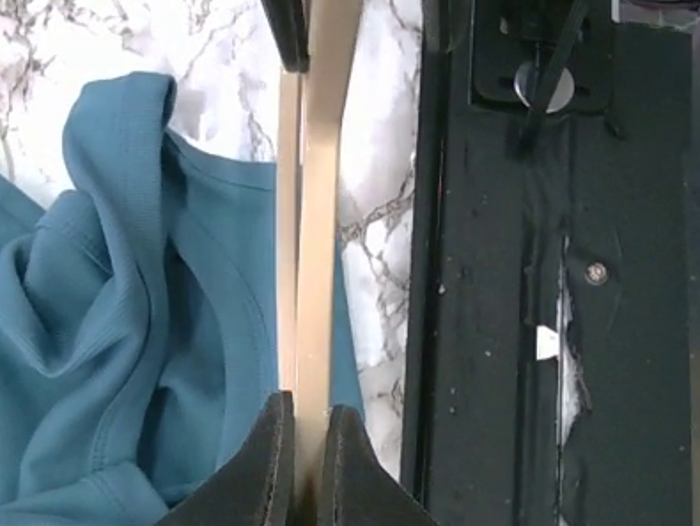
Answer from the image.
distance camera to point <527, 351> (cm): 32.2
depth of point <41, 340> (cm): 24.5
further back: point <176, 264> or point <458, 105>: point <458, 105>
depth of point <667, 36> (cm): 37.2
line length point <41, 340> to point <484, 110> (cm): 23.3
